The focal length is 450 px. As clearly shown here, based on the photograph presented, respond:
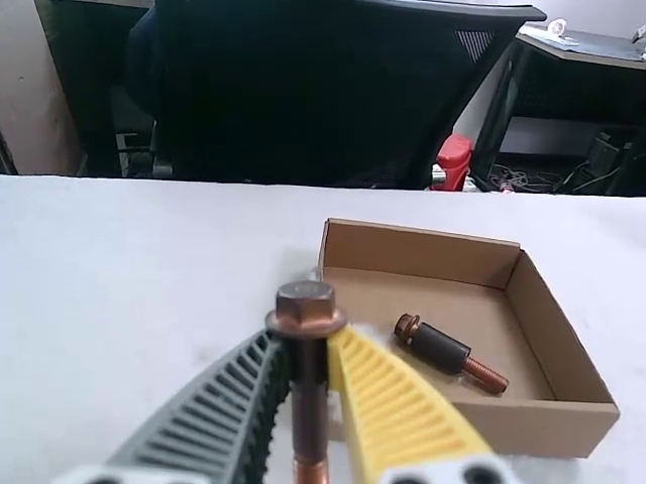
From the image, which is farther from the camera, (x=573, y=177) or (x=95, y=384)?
(x=573, y=177)

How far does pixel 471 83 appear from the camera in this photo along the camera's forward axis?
631mm

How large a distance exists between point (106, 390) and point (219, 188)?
242 mm

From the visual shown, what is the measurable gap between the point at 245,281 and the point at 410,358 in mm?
130

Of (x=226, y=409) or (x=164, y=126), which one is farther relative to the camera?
(x=164, y=126)

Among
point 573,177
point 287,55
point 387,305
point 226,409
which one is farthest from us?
point 573,177

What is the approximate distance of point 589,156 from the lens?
1.987 meters

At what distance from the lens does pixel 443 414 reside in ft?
0.290

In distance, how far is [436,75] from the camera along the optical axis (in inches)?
23.88

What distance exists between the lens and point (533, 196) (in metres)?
0.503

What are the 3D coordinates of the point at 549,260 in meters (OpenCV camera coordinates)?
(0.197, 0.014, 0.399)

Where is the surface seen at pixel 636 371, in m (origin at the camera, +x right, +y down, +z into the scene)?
(0.206, 0.084, 0.300)

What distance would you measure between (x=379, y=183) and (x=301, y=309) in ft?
2.039

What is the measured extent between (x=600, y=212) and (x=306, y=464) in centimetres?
47.7

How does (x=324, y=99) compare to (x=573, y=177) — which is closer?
(x=324, y=99)

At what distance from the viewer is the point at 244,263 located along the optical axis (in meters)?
0.354

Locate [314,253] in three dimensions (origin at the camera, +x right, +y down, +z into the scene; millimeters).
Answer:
(-8, 8, 374)

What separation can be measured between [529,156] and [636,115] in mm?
482

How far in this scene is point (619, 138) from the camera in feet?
6.199

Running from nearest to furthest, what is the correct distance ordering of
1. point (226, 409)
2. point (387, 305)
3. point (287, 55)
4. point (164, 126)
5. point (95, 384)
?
point (226, 409) → point (95, 384) → point (387, 305) → point (287, 55) → point (164, 126)

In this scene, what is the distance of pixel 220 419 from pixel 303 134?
565mm

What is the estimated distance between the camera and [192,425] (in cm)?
8.6

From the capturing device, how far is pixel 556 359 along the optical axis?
28.1 centimetres
